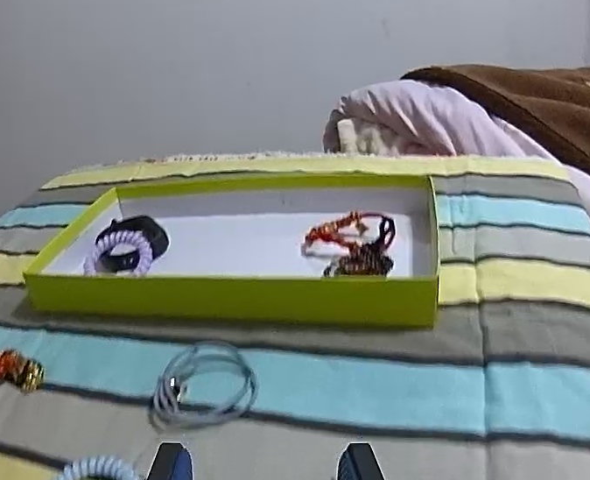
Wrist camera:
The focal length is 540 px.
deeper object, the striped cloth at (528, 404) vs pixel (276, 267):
Pixel (276, 267).
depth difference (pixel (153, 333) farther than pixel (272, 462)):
10 cm.
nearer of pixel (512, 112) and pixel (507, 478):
Pixel (507, 478).
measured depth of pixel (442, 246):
38 cm.
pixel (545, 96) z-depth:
71 cm.
